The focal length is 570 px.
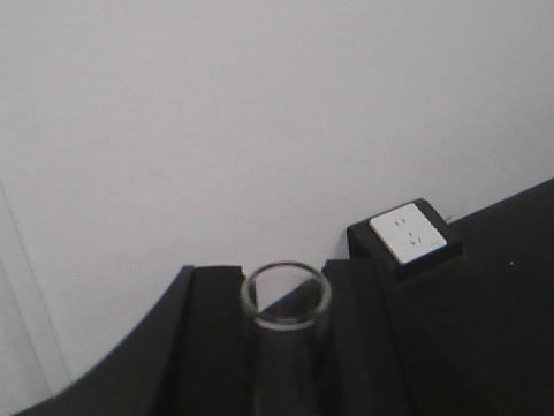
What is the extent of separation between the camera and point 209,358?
0.313 ft

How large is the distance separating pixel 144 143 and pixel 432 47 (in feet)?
1.486

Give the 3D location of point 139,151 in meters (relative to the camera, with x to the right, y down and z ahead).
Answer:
(-0.165, -0.068, 0.680)

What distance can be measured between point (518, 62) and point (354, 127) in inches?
13.07

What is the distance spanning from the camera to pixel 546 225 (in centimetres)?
89.8

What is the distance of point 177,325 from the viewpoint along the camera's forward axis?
9.8 centimetres

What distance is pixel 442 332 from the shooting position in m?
0.712

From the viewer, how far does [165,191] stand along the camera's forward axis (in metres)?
0.711

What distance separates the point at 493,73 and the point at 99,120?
2.043 ft

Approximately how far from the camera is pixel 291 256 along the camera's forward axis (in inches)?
32.75

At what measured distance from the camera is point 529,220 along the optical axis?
919 mm

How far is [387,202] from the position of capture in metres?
0.883

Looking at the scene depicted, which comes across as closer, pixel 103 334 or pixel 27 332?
pixel 27 332

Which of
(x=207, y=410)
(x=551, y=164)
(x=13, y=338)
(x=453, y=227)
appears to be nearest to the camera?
(x=207, y=410)

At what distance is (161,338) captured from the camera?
3.70 inches

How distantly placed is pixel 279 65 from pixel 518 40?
1.441ft

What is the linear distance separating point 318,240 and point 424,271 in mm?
159

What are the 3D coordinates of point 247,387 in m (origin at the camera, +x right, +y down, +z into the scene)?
(-0.005, 0.028, 0.091)

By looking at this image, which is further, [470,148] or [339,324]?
[470,148]

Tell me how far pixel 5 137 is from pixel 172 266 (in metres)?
0.258

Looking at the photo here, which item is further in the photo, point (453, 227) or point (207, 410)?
point (453, 227)

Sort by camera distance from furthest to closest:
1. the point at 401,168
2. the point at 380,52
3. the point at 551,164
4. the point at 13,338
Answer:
1. the point at 551,164
2. the point at 401,168
3. the point at 380,52
4. the point at 13,338

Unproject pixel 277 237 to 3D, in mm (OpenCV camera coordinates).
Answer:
(0, 42, 808)
